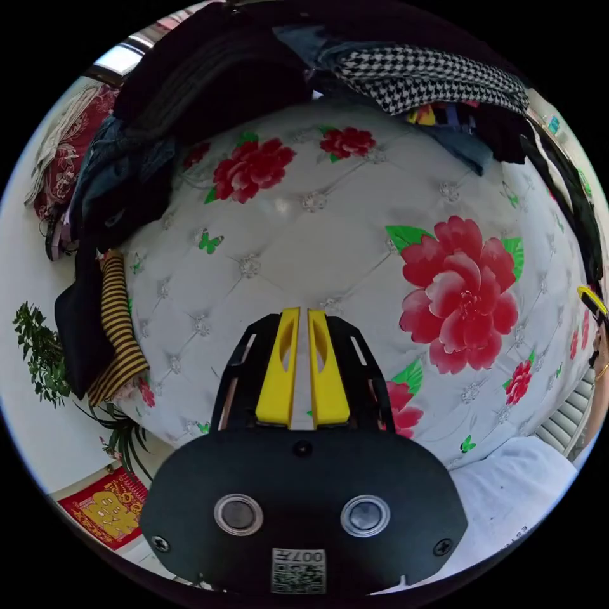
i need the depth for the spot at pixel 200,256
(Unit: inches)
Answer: 10.5in.
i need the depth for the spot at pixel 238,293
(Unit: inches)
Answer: 9.9in.
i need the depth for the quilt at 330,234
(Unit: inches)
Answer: 8.8in.
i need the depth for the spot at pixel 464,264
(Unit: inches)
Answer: 7.2in.
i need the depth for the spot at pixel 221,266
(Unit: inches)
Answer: 10.2in.
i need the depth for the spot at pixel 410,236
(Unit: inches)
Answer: 7.9in.
